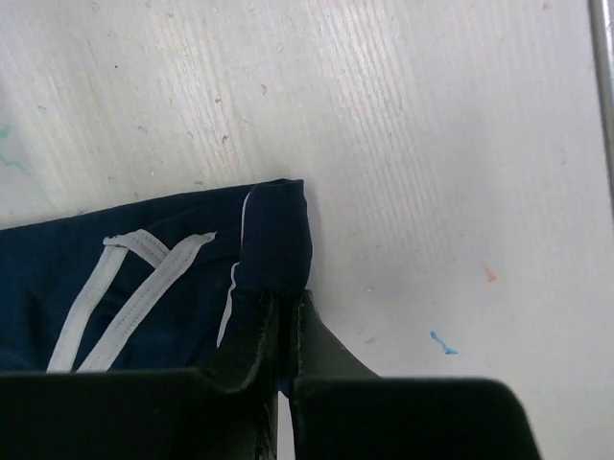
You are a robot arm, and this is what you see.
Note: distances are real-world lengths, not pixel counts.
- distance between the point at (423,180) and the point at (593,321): 4.0 in
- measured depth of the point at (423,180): 5.8 in
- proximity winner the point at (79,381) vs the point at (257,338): the point at (79,381)
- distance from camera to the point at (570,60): 5.4 in
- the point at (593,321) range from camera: 6.4 in
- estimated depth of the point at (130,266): 5.7 in
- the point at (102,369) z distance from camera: 5.9 in
